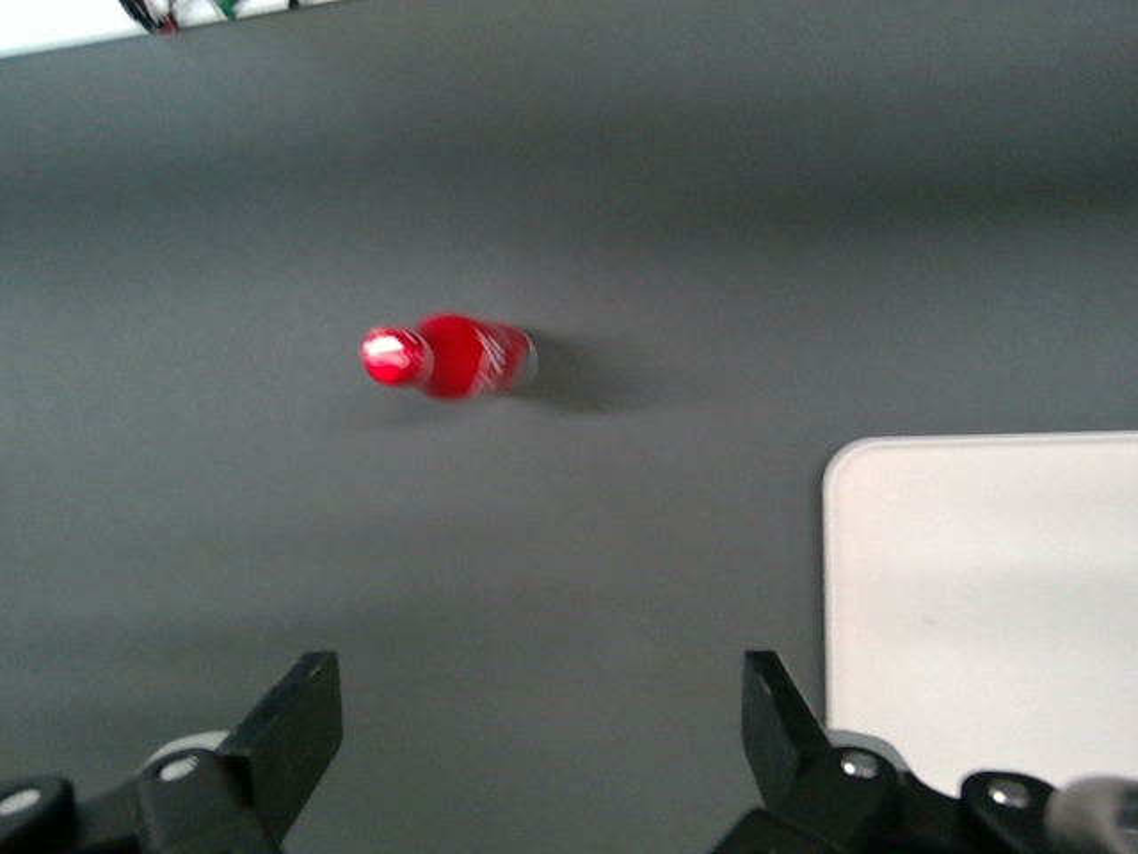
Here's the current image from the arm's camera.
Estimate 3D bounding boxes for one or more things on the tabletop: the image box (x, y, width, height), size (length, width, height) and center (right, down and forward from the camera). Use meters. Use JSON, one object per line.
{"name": "red bottle", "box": [361, 315, 174, 85], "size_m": [0.048, 0.045, 0.182], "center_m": [-0.060, -0.041, 0.420]}

